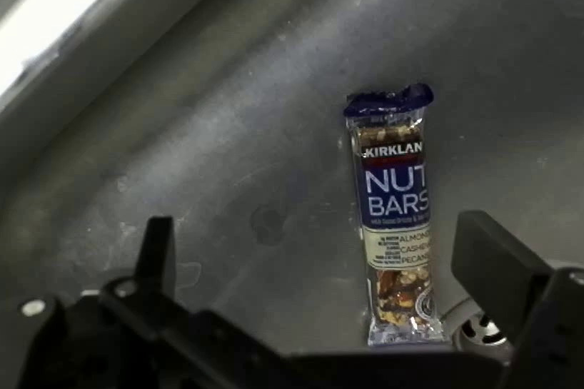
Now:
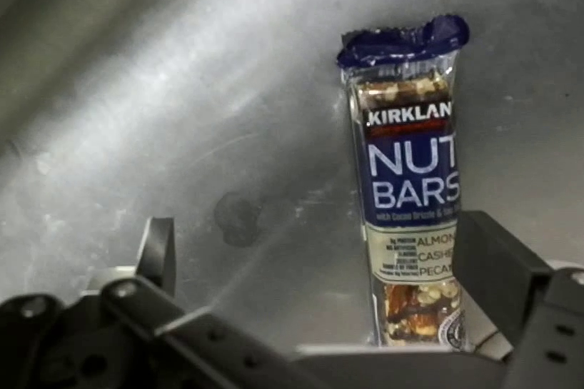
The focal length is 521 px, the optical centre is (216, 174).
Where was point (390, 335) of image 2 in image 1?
[380, 307]
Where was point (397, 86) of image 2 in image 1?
[384, 130]
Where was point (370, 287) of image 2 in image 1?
[365, 273]
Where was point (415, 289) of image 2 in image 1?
[399, 273]
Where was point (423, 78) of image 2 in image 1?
[402, 125]
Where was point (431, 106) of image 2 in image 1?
[408, 145]
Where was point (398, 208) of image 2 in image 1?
[386, 215]
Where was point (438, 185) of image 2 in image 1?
[414, 199]
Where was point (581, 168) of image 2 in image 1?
[512, 186]
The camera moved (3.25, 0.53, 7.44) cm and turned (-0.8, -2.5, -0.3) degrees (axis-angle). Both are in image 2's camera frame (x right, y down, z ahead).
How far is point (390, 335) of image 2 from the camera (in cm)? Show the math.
Same point in image 1: (380, 307)
Lens distortion: small
Without the rotation = (380, 307) rotated by (0.8, 2.5, 0.3) degrees = (404, 302)
Disparity in y = 302 - 335 = -33 px
Pixels from centre = 302 - 174 = 128 px
Depth = (focal length * move down - pixels from centre * move ahead) / disparity = (521 * 0.53 - 128 * 7.44) / (-33) = (276.13 - 952.32) / (-33) = -676.19 / (-33) = 20.5 cm
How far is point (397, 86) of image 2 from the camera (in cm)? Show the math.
Same point in image 1: (384, 130)
Lens distortion: small
Without the rotation = (384, 130) rotated by (0.8, 2.5, 0.3) degrees = (410, 123)
Disparity in y = 123 - 86 = 37 px
Pixels from centre = 123 - 174 = -51 px
Depth = (focal length * move down - pixels from centre * move ahead) / disparity = (521 * 0.53 - (-51) * 7.44) / 37 = (276.13 - (-379.44)) / 37 = 655.57 / 37 = 17.7 cm
